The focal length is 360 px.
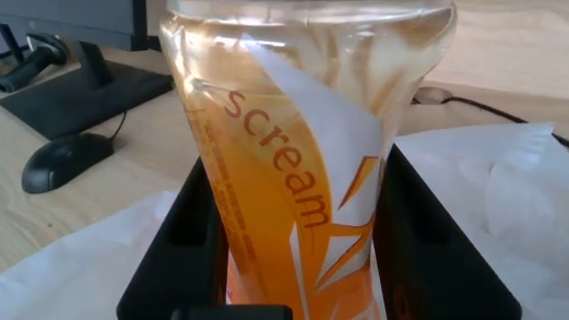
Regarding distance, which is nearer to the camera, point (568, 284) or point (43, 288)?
point (568, 284)

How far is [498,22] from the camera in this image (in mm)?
355

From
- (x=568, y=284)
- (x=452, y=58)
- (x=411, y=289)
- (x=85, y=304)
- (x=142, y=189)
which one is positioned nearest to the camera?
(x=411, y=289)

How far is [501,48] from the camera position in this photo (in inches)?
14.41

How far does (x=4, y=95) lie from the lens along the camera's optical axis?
1.777 feet

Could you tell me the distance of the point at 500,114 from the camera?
1.113 ft

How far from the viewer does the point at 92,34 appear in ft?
1.112

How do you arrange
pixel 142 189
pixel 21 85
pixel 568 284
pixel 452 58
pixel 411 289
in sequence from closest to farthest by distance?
1. pixel 411 289
2. pixel 568 284
3. pixel 142 189
4. pixel 452 58
5. pixel 21 85

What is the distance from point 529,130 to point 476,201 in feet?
0.152

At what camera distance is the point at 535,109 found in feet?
1.114

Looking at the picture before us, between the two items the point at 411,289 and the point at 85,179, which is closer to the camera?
the point at 411,289

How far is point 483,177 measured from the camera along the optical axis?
0.198 meters

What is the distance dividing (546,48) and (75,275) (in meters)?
0.447

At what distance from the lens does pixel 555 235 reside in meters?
0.181

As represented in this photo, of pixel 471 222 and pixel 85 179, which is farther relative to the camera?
pixel 85 179

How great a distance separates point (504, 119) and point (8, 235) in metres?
0.439

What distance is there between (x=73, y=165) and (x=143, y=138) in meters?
0.074

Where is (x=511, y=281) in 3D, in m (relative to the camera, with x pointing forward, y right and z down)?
(0.183, 0.114, 0.061)

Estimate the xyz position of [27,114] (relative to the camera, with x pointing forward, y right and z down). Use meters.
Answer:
(0.446, -0.335, -0.060)

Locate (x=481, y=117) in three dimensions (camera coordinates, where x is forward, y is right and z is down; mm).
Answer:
(341, 186, -40)

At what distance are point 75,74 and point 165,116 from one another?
9.76 inches

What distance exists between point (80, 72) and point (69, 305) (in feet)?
1.481

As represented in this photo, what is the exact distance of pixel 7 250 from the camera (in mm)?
262
